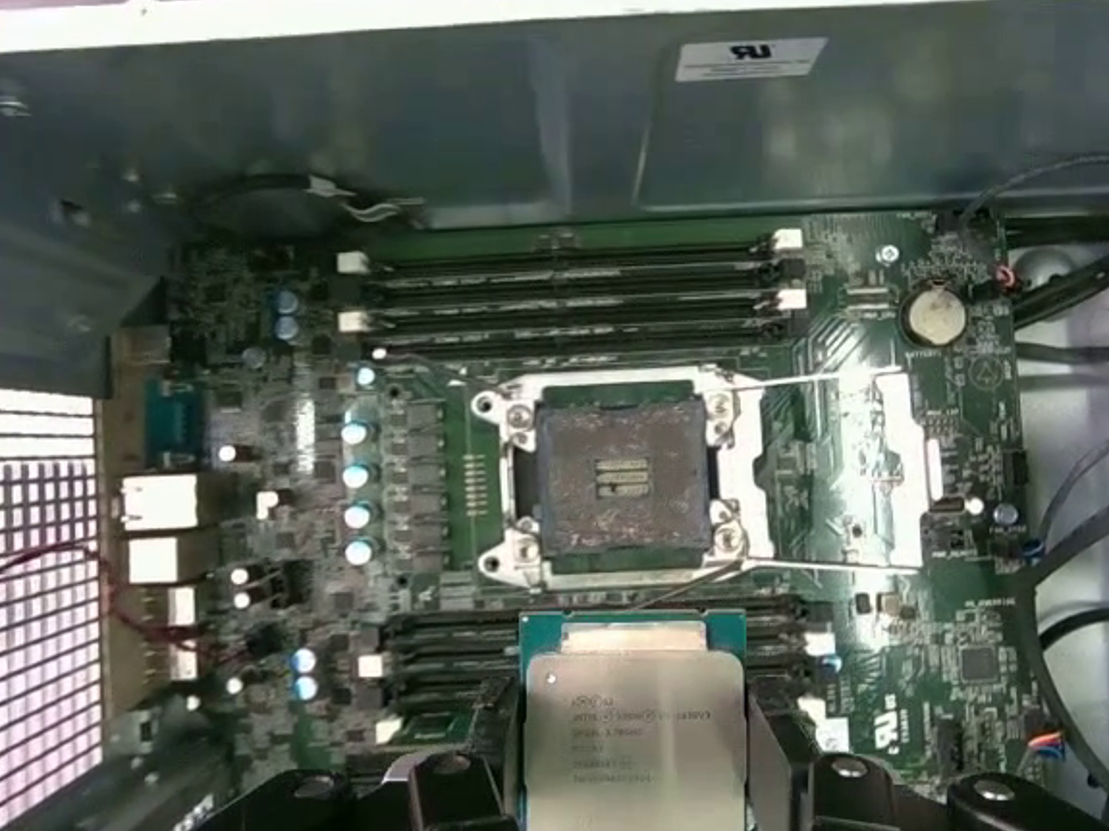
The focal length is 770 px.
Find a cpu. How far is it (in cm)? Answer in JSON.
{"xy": [635, 735], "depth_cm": 14.9}
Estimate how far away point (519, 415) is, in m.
0.266
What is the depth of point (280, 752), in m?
0.266
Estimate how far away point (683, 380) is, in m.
0.270
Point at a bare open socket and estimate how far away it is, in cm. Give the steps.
Pixel: (622, 479)
Opposite edges: (500, 483), (752, 471)
Apparent size = √((752 − 500)² + (483 − 471)²) = 252 px
True size ≈ 8.7 cm
Distance = focal length × true size / apparent size = 770 × 8.7 / 252 = 26.6 cm
